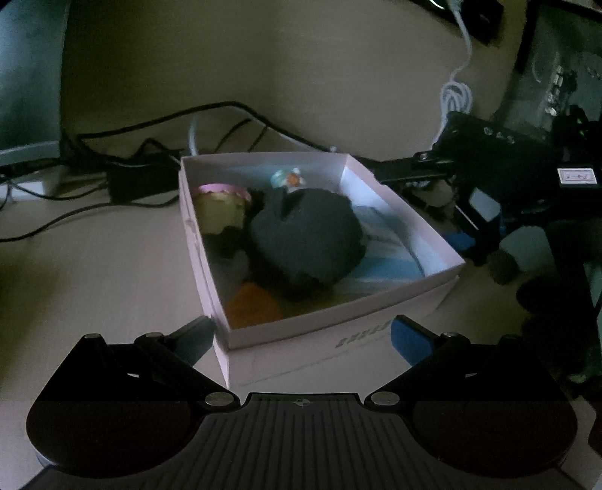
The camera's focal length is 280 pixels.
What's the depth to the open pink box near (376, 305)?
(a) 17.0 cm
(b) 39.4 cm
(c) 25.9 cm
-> (a)
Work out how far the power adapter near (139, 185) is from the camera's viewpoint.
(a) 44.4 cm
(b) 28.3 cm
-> (b)
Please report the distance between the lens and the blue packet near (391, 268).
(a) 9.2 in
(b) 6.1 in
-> (a)
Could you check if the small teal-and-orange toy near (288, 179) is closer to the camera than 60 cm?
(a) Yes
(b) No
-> (a)
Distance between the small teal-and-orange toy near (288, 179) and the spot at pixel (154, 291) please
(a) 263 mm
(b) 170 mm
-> (b)
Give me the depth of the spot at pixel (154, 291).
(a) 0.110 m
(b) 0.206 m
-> (b)
